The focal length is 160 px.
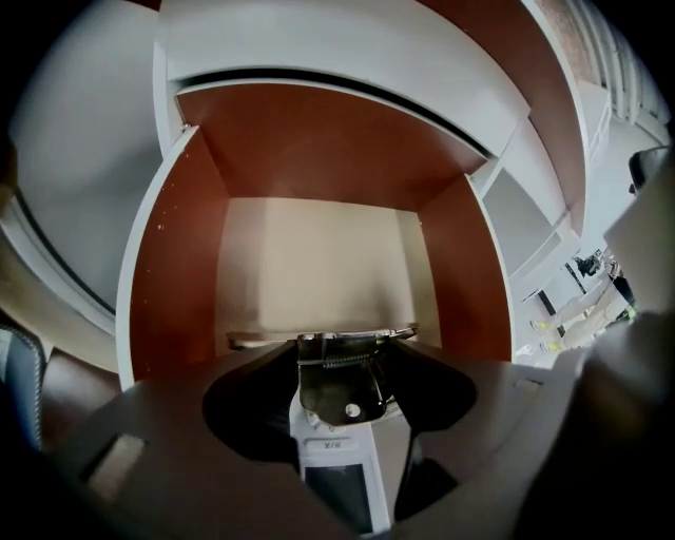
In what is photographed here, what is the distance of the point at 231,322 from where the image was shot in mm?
133

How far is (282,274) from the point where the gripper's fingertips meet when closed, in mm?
94

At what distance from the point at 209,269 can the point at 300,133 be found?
151 millimetres

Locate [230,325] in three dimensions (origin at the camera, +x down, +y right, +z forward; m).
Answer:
(0.056, -0.106, 0.131)

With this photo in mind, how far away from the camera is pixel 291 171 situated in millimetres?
145

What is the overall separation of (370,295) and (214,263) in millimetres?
172

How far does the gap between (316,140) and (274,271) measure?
0.129 metres

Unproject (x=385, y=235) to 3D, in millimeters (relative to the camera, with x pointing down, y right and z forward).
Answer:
(-42, 59, 204)

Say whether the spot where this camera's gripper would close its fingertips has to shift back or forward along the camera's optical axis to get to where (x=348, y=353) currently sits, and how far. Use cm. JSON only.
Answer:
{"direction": "back", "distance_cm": 2.6}

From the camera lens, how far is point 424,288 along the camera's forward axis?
198mm

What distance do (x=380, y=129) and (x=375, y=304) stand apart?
0.562 ft

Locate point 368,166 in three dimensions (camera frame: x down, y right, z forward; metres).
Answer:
(-0.103, 0.029, 0.146)

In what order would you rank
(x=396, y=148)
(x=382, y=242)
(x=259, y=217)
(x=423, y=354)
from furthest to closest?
(x=382, y=242), (x=259, y=217), (x=396, y=148), (x=423, y=354)

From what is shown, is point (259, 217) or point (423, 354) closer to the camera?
point (423, 354)

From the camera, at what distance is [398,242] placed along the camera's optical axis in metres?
0.206

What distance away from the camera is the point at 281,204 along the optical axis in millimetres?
178

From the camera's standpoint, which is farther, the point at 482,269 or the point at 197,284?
the point at 482,269

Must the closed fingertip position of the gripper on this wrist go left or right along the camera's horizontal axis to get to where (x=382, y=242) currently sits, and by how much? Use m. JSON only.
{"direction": "right", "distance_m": 0.046}

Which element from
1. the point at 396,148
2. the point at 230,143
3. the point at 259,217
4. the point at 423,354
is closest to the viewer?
the point at 423,354

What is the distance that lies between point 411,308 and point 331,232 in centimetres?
13.6

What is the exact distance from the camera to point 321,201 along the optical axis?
193 millimetres

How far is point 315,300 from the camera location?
0.160 m

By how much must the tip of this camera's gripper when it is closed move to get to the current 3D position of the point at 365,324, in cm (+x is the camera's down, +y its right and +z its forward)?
(0.9, 1.9, 5.7)

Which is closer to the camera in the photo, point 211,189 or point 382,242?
point 211,189

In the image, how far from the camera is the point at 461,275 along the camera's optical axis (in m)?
0.163

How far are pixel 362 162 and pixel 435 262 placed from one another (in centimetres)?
15.7

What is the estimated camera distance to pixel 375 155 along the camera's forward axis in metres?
0.133
